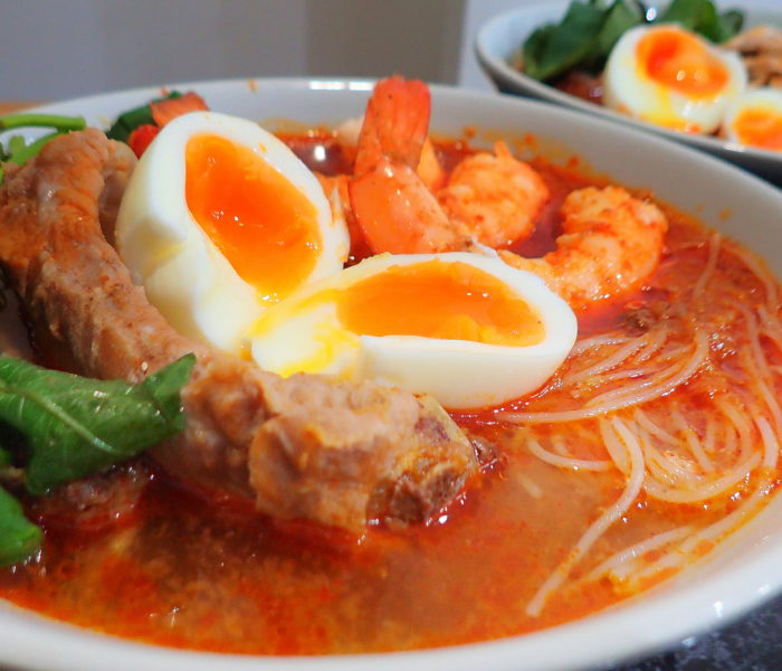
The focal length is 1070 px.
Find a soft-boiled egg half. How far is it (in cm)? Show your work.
Pixel: (423, 329)
Edge pixels: (254, 327), (575, 331)
Span in pixels = √((575 - 254)² + (331 - 327)²) = 321 px
Actual span ≈ 5.2 cm
Distance = focal length · actual span / span in pixels = 1070 · 5.2 / 321 = 17.3 cm
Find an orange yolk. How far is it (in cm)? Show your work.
Pixel: (440, 305)
Edge pixels: (340, 296), (539, 317)
Span in pixels = √((539 - 340)² + (317 - 296)²) = 200 px
Actual span ≈ 3.3 cm
Distance = focal length · actual span / span in pixels = 1070 · 3.3 / 200 = 17.7 cm
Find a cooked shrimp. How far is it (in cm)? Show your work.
Pixel: (419, 179)
Edge pixels: (359, 143), (528, 233)
Span in pixels = √((528 - 359)² + (233 - 143)²) = 191 px
Actual span ≈ 3.8 cm
Distance = focal length · actual span / span in pixels = 1070 · 3.8 / 191 = 21.3 cm
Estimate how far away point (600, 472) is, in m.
0.165
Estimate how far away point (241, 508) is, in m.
0.156
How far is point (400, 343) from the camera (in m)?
0.165
